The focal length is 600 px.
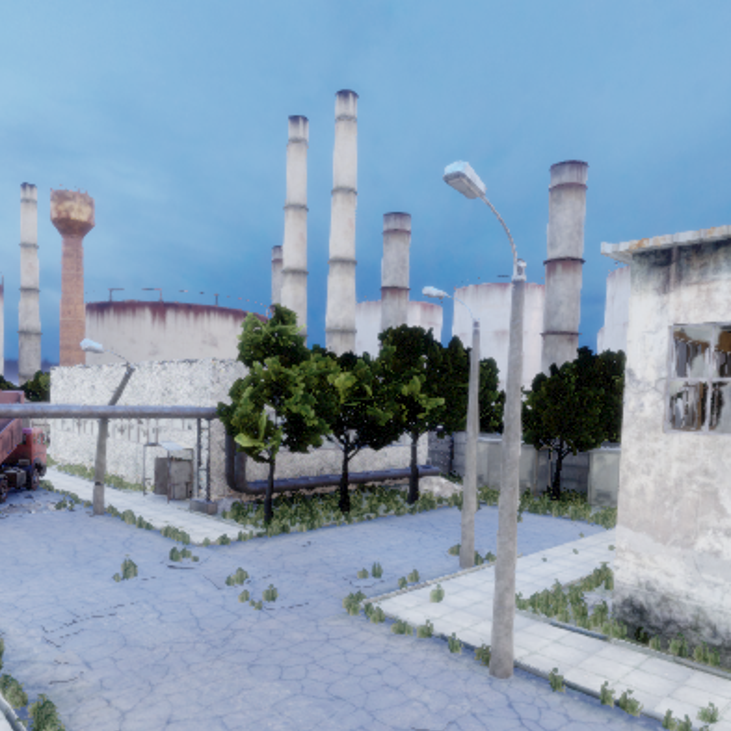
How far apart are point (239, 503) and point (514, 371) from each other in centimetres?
2152

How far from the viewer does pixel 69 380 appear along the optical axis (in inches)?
1874

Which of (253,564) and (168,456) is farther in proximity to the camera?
(168,456)

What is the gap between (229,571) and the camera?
1954cm

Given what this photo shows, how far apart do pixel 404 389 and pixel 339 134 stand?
33.3 meters

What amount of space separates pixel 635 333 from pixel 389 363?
54.5ft

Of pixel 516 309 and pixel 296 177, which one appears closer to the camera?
pixel 516 309

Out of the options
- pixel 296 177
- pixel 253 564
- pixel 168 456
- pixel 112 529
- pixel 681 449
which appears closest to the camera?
pixel 681 449

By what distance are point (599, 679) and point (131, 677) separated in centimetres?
1007

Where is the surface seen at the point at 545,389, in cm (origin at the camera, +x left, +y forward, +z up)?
(-1063, 3510, -159)

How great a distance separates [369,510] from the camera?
3089 cm

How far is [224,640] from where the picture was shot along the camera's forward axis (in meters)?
13.8

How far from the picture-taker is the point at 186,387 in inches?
1340

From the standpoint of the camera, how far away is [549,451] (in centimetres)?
3932

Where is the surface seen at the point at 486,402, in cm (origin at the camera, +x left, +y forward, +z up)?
(-1038, 5103, -343)

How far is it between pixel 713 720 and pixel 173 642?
11.6m

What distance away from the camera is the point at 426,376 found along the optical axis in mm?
31875

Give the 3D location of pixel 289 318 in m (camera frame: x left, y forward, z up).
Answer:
(3.49, 27.74, 1.96)

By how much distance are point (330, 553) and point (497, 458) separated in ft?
67.4

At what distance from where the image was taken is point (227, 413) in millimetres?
28659

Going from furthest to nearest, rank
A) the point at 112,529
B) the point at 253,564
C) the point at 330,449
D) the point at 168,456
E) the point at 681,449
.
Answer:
the point at 330,449 > the point at 168,456 > the point at 112,529 > the point at 253,564 > the point at 681,449

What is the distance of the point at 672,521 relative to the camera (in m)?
14.2
